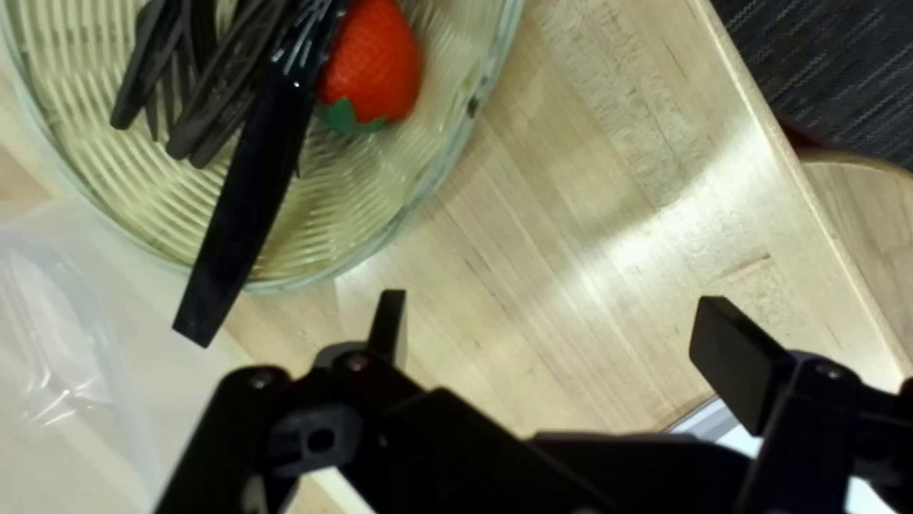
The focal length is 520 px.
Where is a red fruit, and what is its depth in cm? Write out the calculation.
Position in the image: (372, 73)
Edges: (335, 46), (421, 78)
Apparent size = √((421 - 335)² + (78 - 46)²) = 92 px
Real size ≈ 3.3 cm
Distance = focal length · real size / apparent size = 520 · 3.3 / 92 = 18.7 cm
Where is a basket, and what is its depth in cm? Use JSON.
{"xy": [372, 175], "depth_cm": 20.7}
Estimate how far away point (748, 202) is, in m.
0.21
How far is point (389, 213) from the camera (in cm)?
19.6
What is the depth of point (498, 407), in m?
0.26
